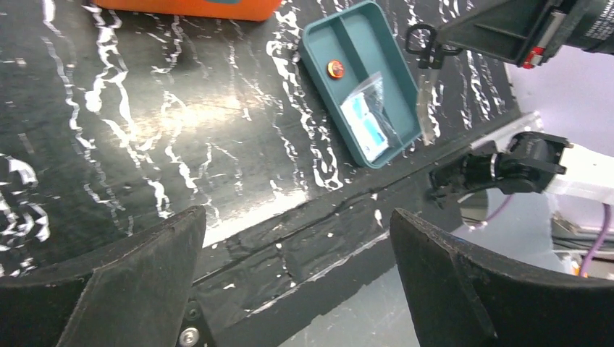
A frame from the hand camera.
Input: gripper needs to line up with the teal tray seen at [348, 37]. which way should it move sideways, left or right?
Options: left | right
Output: right
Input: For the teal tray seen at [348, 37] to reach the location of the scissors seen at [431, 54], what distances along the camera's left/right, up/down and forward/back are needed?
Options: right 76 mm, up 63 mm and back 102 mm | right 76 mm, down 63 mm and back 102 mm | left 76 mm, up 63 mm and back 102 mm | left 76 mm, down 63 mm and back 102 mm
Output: right 76 mm, down 63 mm and back 102 mm
